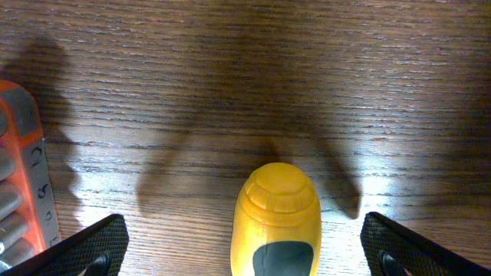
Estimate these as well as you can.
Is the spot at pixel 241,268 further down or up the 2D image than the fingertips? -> down
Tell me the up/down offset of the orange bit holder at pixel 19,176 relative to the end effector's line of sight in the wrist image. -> up: 0.9 inches
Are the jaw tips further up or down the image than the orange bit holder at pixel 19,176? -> down
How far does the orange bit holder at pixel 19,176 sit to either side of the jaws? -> left: 3.1 inches
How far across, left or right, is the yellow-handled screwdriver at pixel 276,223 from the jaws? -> right: 0.4 inches
